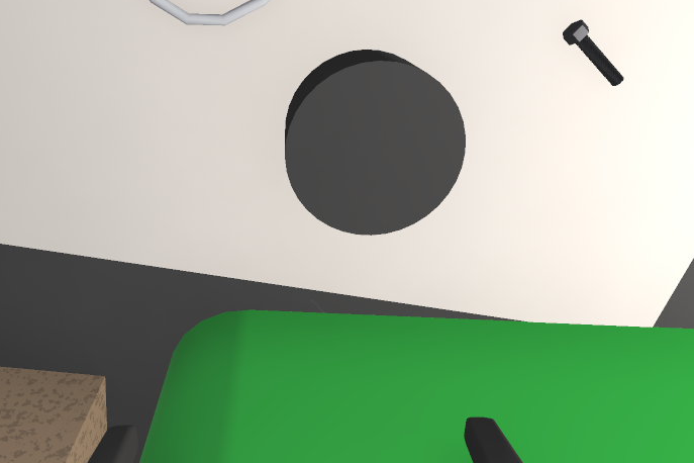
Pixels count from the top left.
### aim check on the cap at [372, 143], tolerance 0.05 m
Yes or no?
no

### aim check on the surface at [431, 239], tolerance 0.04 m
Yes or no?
no

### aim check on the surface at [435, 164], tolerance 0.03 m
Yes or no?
no

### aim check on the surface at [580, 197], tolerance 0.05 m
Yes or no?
no

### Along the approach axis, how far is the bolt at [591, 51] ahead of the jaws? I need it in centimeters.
Approximately 5.8 cm.

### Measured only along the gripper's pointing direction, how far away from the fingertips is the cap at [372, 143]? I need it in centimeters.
Around 3.5 cm forward.

